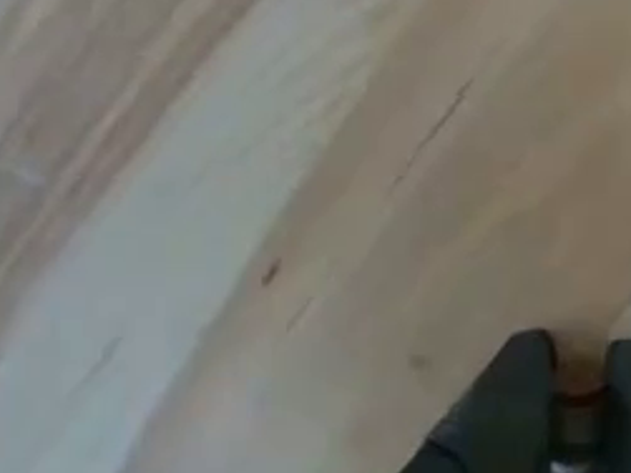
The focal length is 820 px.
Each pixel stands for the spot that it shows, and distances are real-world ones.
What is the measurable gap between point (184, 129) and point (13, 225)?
0.025 metres

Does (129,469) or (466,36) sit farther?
(129,469)

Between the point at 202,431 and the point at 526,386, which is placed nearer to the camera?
the point at 526,386

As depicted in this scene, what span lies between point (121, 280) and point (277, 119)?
0.028 m

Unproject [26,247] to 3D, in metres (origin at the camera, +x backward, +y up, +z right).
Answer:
(-0.106, -0.001, -0.033)

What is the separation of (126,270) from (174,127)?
0.019 metres

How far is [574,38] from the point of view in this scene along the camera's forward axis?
0.271ft

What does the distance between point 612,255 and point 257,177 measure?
0.136ft

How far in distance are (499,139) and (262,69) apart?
0.027 m

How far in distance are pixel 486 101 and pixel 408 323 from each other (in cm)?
2.8

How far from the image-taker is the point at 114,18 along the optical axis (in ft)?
0.309

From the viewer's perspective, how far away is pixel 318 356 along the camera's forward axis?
10.1 centimetres

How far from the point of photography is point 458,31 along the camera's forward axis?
8.5cm

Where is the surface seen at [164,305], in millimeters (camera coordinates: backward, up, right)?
(-104, -8, -17)

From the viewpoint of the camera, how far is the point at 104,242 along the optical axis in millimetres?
103

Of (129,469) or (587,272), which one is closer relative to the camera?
(587,272)

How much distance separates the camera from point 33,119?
0.329 ft

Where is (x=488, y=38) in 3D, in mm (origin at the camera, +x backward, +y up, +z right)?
(-85, 21, 18)

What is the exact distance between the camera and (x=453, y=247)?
0.093 metres

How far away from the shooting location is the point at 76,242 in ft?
0.342

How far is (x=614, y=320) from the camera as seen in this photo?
9.1 centimetres
